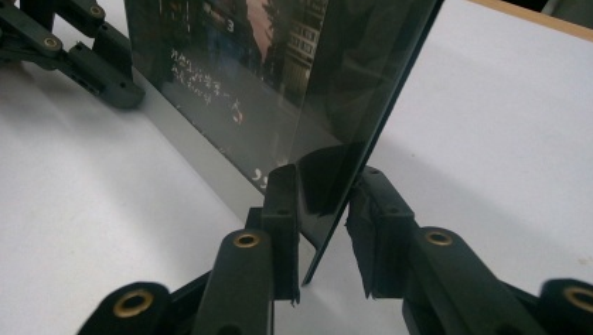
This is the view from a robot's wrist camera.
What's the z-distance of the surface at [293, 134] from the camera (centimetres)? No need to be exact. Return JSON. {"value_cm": 9}
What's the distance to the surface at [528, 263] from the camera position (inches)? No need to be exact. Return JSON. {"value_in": 6}
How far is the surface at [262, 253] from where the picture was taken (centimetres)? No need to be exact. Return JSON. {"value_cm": 6}
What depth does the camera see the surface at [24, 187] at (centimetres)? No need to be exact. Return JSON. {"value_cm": 16}
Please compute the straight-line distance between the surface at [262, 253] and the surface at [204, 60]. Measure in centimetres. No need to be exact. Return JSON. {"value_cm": 8}
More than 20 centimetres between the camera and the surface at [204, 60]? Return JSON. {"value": false}
